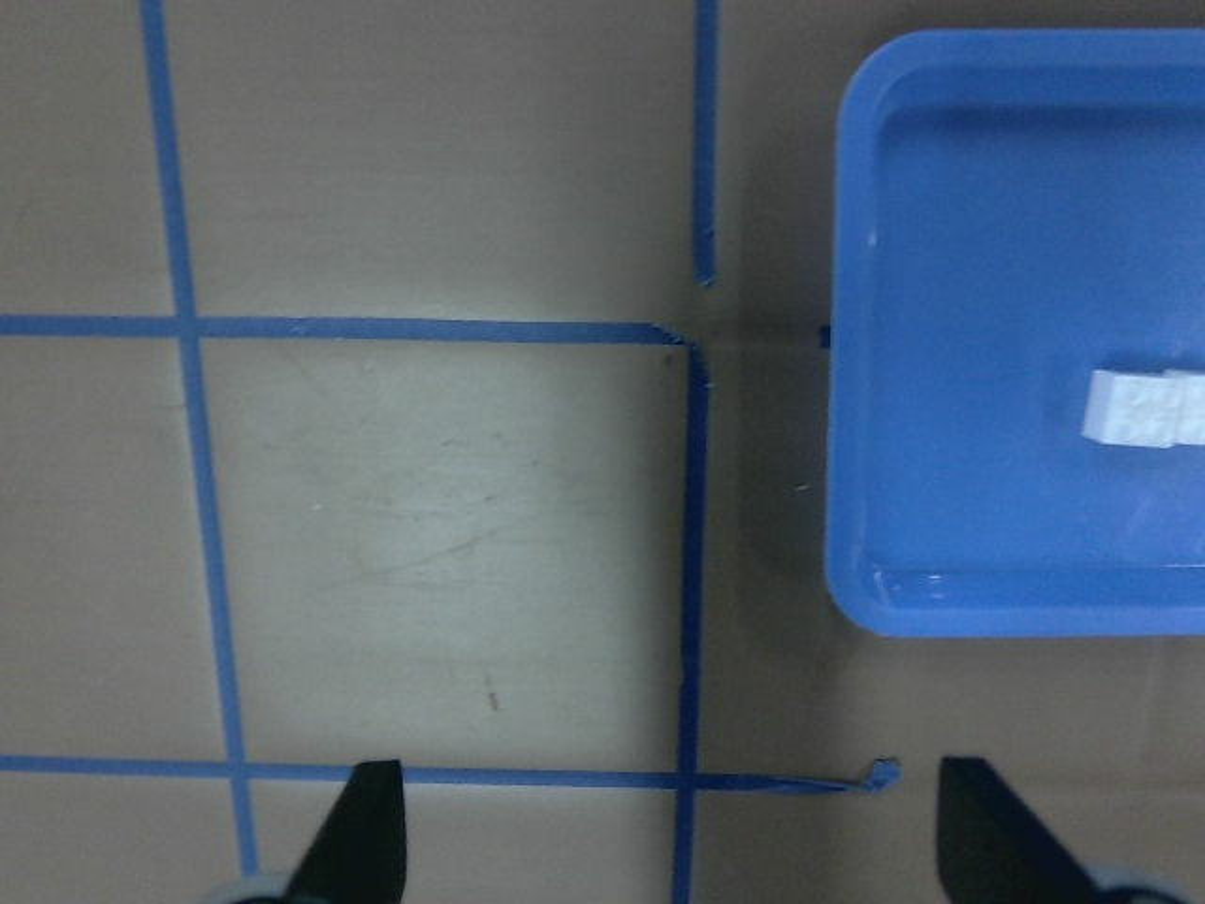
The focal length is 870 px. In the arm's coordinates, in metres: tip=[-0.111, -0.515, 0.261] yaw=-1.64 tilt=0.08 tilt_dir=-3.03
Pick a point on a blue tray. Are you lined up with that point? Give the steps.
Blue tray: pixel (1023, 168)
Where the gripper would land: (628, 471)
Gap right in the picture ≈ 0.178 m
Gap up in the picture ≈ 0.135 m
Picture right, in the arm's axes = (cos(yaw), sin(yaw)) = (cos(-1.64), sin(-1.64)) = (-0.069, -0.998)
Picture up, in the arm's axes = (-sin(yaw), cos(yaw)) = (0.998, -0.069)
Move = gap right × picture right + gap up × picture up = 0.178 × (-0.069, -0.998) + 0.135 × (0.998, -0.069) = (0.122, -0.187) m
New position = tip + move = (-0.111, -0.515) + (0.122, -0.187) = (0.011, -0.702) m
Distance to move = √(0.122² + (-0.187)²) = 0.223 m
Lined up (within 0.02 m)? 0.223 ≥ 0.02, so no
